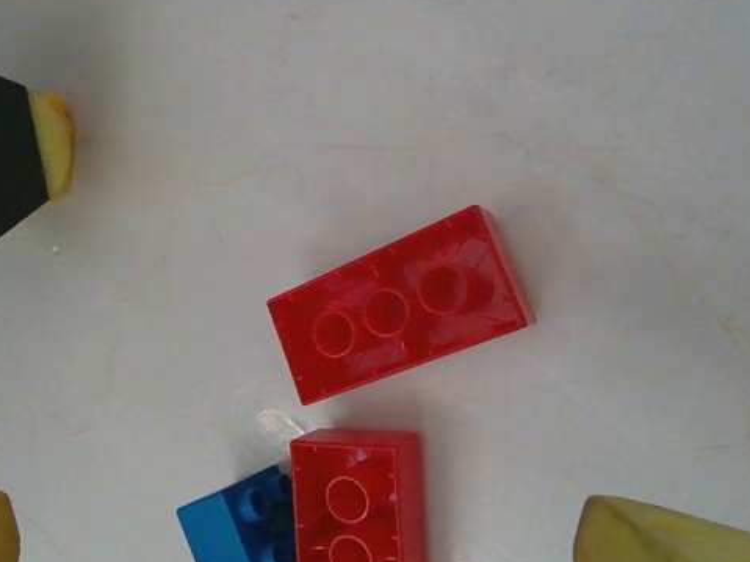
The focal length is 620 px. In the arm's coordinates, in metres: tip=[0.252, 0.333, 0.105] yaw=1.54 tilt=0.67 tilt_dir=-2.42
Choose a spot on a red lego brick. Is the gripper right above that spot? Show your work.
Red lego brick: pixel (436, 293)
Going straight down, the gripper lands at: (447, 427)
Gap right in the picture ≈ 0.002 m
Gap up in the picture ≈ 0.037 m
Picture right, in the arm's axes = (cos(yaw), sin(yaw)) = (cos(1.54), sin(1.54)) = (0.031, 1.000)
Picture up, in the arm's axes = (-sin(yaw), cos(yaw)) = (-1.000, 0.031)
Move = gap right × picture right + gap up × picture up = 0.002 × (0.031, 1.000) + 0.037 × (-1.000, 0.031) = (-0.037, 0.003) m
New position = tip + move = (0.252, 0.333) + (-0.037, 0.003) = (0.215, 0.336) m
Distance to move = √((-0.037)² + 0.003²) = 0.037 m
Lined up (within 0.02 m)? 0.037 ≥ 0.02, so no
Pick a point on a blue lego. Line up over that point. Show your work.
Blue lego: pixel (237, 528)
Going straight down, the gripper lands at: (447, 427)
Gap right in the picture ≈ -0.051 m
Gap up in the picture ≈ -0.029 m
Picture right, in the arm's axes = (cos(yaw), sin(yaw)) = (cos(1.54), sin(1.54)) = (0.031, 1.000)
Picture up, in the arm's axes = (-sin(yaw), cos(yaw)) = (-1.000, 0.031)
Move = gap right × picture right + gap up × picture up = -0.051 × (0.031, 1.000) + (-0.029) × (-1.000, 0.031) = (0.027, -0.052) m
New position = tip + move = (0.252, 0.333) + (0.027, -0.052) = (0.279, 0.281) m
Distance to move = √(0.027² + (-0.052)²) = 0.059 m
Lined up before the move (within 0.02 m)? 0.059 ≥ 0.02, so no
